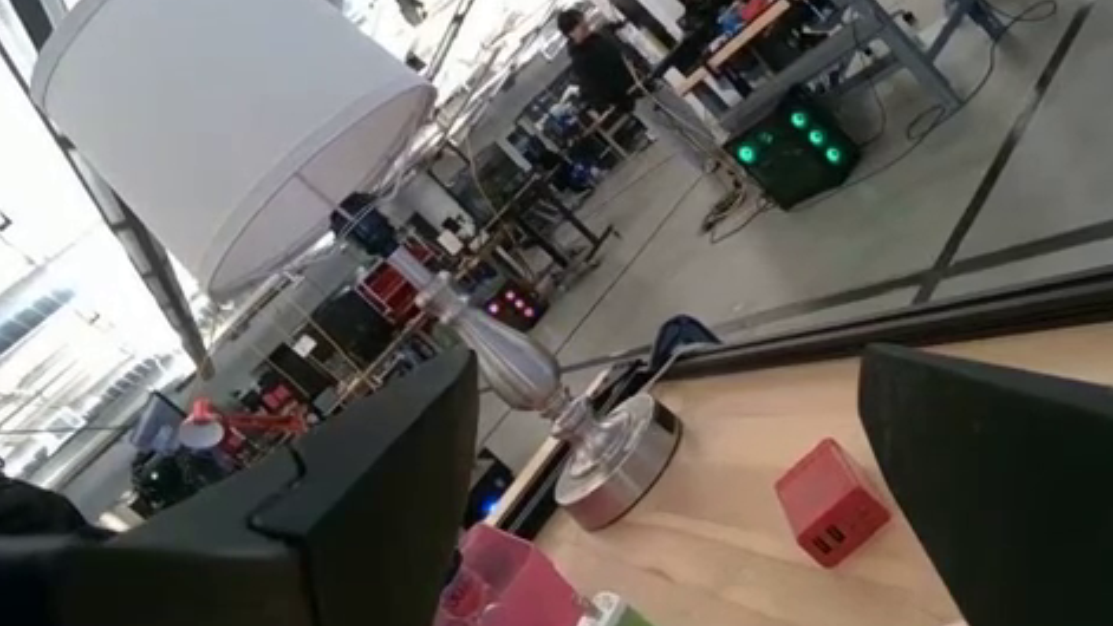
The red plug block is approximately five centimetres in width.
